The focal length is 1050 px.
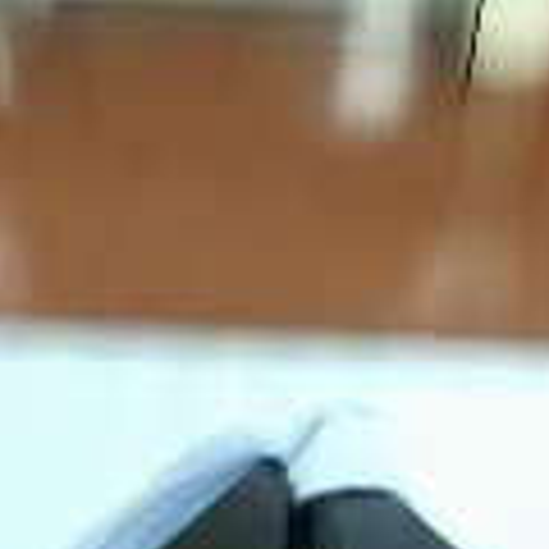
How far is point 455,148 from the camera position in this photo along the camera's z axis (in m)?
1.201

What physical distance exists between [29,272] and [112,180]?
16.3 centimetres

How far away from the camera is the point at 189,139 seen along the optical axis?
119.1 cm

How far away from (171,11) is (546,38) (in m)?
0.495

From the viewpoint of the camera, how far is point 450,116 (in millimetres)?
1251

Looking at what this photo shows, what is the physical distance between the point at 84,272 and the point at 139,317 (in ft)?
0.279

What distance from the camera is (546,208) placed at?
112.4 cm

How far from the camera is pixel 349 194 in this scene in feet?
3.706

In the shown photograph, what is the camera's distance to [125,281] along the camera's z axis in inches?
39.78

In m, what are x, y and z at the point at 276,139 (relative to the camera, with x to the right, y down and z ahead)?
(0.003, -0.154, 1.197)

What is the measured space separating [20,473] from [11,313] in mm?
185

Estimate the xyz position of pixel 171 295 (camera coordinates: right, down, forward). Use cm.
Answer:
(-9.8, 2.0, 100.0)

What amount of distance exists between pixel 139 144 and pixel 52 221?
0.530 ft

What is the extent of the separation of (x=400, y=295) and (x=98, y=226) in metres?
0.314

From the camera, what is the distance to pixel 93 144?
117.5 centimetres

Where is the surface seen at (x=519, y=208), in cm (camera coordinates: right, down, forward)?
(26.3, -7.1, 112.3)

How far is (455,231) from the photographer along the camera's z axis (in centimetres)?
108.9

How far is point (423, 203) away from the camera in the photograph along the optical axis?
112.1cm
